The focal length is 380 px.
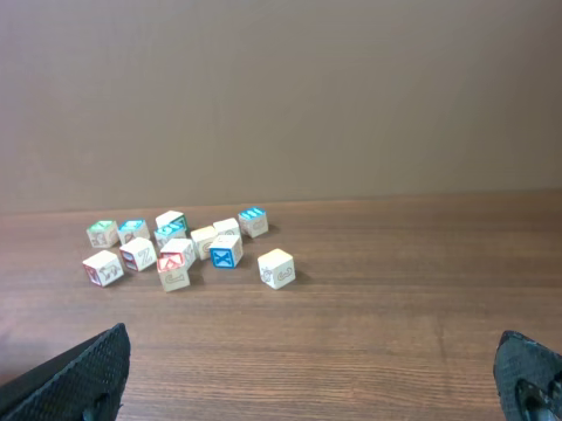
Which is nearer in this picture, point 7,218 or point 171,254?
point 171,254

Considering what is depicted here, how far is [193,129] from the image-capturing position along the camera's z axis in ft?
2.030

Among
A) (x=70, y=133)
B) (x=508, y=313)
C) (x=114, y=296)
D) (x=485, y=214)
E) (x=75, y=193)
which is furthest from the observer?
(x=75, y=193)

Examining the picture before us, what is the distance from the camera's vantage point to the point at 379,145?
22.73 inches

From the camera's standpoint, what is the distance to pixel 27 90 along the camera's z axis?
2.091ft

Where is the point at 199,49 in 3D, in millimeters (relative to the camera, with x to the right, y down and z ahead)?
(-117, -234, 560)

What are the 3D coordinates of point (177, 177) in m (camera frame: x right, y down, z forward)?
(-0.175, -0.057, 0.664)

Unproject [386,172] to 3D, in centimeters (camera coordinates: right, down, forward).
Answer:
(17.0, -6.1, 59.6)

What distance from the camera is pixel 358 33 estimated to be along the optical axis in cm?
51.1

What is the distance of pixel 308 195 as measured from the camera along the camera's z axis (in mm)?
638

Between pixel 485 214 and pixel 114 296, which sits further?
pixel 485 214

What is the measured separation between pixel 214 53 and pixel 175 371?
430 millimetres

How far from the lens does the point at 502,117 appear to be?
526mm

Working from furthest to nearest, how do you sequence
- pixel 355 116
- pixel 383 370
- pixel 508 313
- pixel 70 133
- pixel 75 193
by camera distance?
pixel 75 193 → pixel 70 133 → pixel 355 116 → pixel 508 313 → pixel 383 370

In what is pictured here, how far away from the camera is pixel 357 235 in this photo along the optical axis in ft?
1.659

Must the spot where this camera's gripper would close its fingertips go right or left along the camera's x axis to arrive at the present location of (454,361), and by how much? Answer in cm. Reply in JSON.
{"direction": "right", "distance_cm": 13.4}

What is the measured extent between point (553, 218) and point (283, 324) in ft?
1.289

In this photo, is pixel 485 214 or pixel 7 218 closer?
pixel 485 214

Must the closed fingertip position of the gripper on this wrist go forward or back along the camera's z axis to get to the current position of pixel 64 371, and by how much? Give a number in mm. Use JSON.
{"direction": "back", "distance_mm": 20}

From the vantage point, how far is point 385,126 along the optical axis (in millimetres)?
562

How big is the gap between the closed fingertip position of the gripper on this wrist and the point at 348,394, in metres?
0.225

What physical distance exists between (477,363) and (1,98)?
2.532ft

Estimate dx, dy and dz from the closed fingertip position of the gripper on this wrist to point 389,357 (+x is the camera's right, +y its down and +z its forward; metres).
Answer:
(0.084, 0.090, 0.219)

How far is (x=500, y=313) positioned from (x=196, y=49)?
517 millimetres

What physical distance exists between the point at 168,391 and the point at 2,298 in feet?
0.973

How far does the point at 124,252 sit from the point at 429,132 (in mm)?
455

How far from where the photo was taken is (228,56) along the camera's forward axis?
21.92 inches
